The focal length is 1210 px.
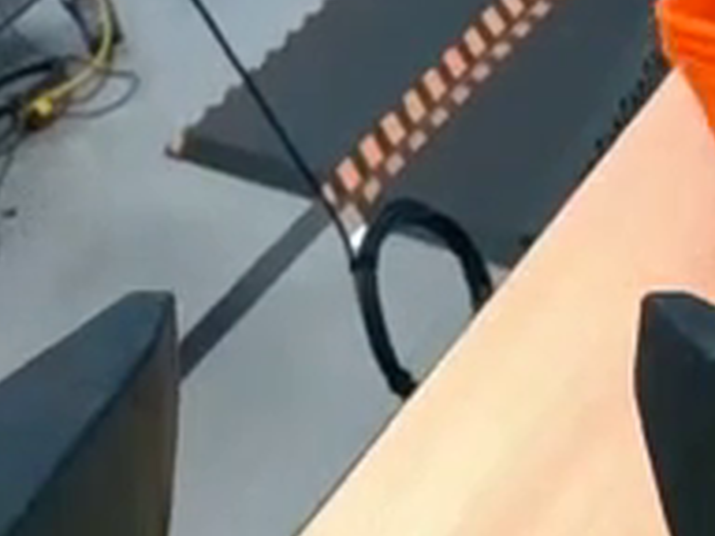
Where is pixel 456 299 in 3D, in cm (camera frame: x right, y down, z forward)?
(13.8, 4.2, 174.5)

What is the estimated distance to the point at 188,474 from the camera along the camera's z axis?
1.803m

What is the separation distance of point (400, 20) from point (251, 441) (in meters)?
1.030

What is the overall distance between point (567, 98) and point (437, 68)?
30.9 centimetres

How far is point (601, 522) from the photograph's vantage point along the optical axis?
37.5cm

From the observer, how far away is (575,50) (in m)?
2.149

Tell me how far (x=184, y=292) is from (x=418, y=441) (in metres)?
1.732

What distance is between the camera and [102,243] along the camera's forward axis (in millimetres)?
2329

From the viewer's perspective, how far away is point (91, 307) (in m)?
2.195

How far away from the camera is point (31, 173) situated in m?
2.627

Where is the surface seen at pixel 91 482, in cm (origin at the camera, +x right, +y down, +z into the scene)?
(-1.7, 1.4, 7.9)

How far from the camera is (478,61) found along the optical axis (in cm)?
223.8

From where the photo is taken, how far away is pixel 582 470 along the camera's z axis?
15.35 inches

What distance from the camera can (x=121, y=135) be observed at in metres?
2.604

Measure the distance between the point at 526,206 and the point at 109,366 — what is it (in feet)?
6.036

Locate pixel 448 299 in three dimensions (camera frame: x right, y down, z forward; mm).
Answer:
(128, 42, 1750)
